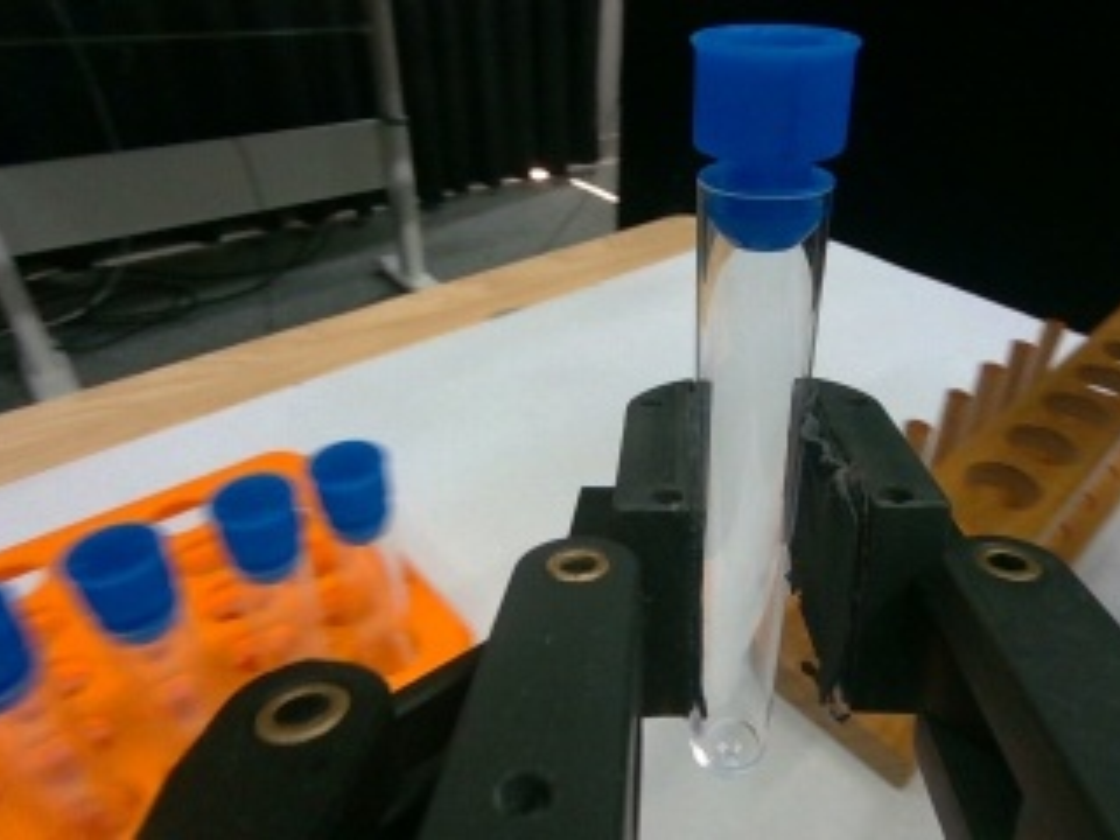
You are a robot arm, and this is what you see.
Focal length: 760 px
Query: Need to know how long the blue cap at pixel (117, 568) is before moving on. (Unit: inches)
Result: 0.8 inches.
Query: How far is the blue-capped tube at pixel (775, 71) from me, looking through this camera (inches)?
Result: 2.4 inches.
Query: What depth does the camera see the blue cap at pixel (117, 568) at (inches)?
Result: 5.3 inches.
